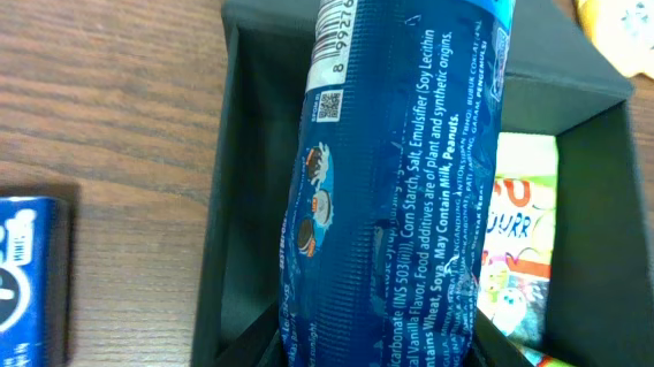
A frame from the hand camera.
1. If the robot exchanged the positions of the blue packet at pixel x=395, y=165 and the blue Eclipse gum pack at pixel x=35, y=216, would the blue Eclipse gum pack at pixel x=35, y=216 appear on the right or left of the blue packet at pixel x=395, y=165?
Right.
2. From the camera's perspective, is 'to the left of the blue Eclipse gum pack at pixel x=35, y=216' a wrong description of where the blue packet at pixel x=395, y=165 is?
Yes.
3. Of the blue packet at pixel x=395, y=165 and the blue Eclipse gum pack at pixel x=35, y=216, is the blue packet at pixel x=395, y=165 the one that isn't nearer the camera?
No.
4. Suppose a person claims the blue Eclipse gum pack at pixel x=35, y=216 is closer to the lens than the blue packet at pixel x=395, y=165. Is that person right or wrong?
Wrong.
